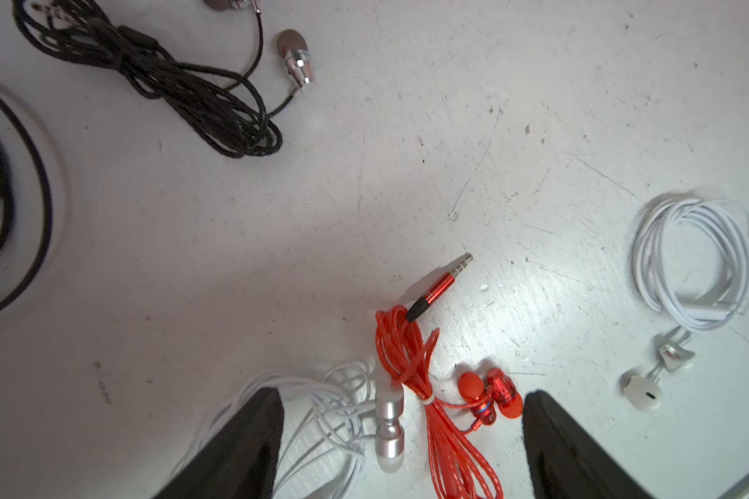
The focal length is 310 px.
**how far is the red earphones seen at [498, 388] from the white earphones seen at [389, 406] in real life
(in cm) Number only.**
5

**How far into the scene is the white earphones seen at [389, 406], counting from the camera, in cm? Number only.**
13

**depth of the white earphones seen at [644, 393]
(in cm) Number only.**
15

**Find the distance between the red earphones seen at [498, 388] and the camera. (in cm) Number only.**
14

